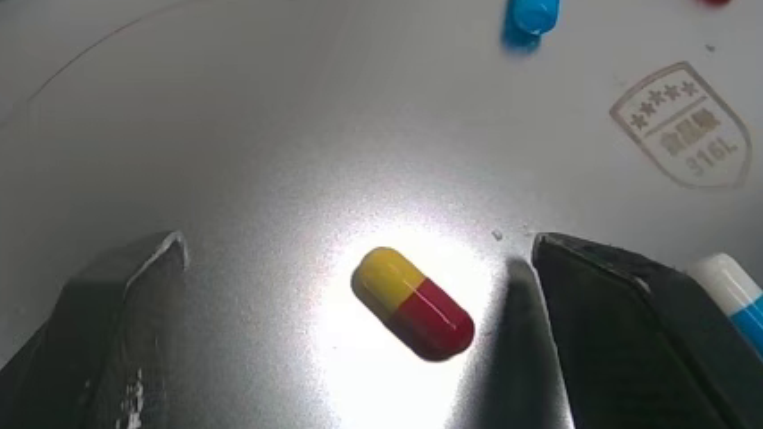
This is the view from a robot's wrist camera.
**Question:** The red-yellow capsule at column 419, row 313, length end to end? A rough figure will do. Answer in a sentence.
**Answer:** Along its longest axis, the red-yellow capsule at column 419, row 313 measures 0.02 m.

